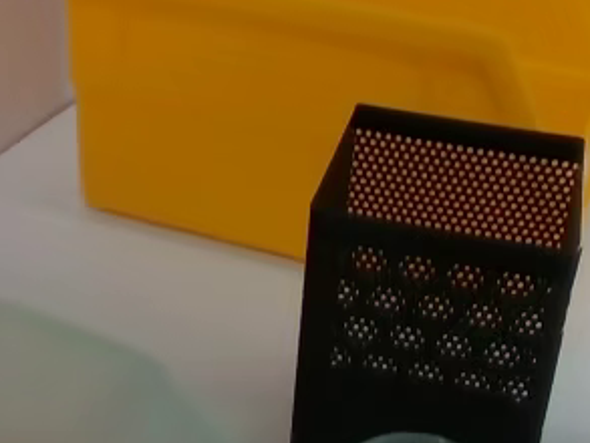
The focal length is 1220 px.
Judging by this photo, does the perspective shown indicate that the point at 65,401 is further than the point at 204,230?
No

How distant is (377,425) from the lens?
34.7cm

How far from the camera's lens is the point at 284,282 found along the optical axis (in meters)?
0.49

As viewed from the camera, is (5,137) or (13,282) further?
(5,137)

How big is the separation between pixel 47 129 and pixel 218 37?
0.17 m

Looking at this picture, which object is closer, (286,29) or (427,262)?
(427,262)

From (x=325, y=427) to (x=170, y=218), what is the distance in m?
0.19

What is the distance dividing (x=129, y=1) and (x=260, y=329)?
134 mm

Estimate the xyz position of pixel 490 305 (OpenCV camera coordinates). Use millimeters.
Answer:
(51, 22, 323)

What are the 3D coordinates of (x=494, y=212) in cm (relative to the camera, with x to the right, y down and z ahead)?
(6.2, -0.3, 38.2)

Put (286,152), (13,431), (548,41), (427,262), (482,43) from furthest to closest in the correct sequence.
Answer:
1. (548,41)
2. (286,152)
3. (482,43)
4. (13,431)
5. (427,262)

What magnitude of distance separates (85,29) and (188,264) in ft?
0.34

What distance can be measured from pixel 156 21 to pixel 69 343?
0.15m

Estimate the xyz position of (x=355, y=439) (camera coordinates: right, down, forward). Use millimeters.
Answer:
(17, 62, 351)

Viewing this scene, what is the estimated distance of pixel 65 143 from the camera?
58.7cm

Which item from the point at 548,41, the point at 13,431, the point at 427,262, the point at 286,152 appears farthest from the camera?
the point at 548,41

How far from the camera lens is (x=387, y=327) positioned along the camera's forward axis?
330mm

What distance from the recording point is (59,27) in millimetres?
600

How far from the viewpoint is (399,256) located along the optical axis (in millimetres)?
320

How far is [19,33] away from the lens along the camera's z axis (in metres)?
0.57

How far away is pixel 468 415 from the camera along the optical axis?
0.34m

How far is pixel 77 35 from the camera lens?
0.48 m
